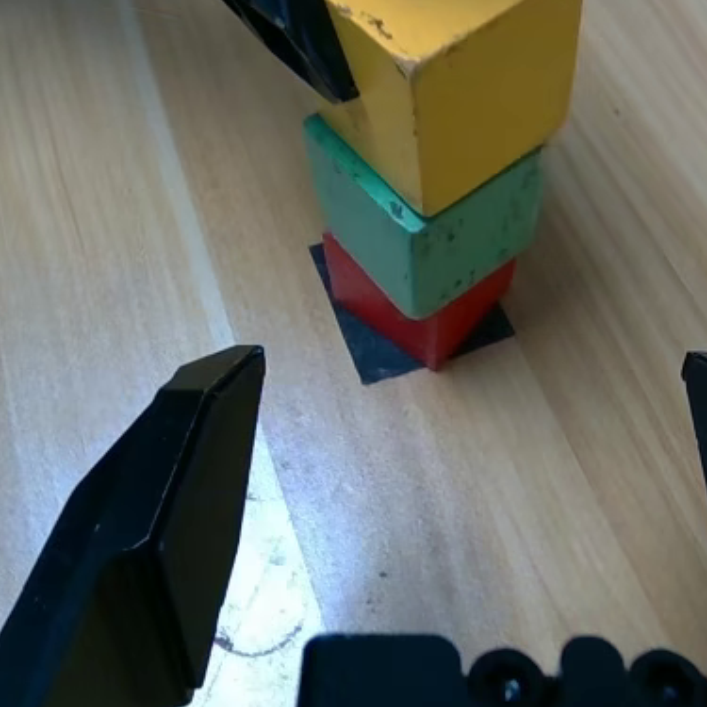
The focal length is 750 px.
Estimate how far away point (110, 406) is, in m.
0.217
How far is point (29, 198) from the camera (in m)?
0.254
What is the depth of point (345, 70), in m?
0.140
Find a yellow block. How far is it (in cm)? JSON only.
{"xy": [453, 38], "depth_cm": 12.5}
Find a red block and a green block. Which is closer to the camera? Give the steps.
Red block: at (438, 340), depth ≈ 20.6 cm
Green block: at (434, 227), depth ≈ 15.6 cm
Depths: 15.6 < 20.6
Answer: green block
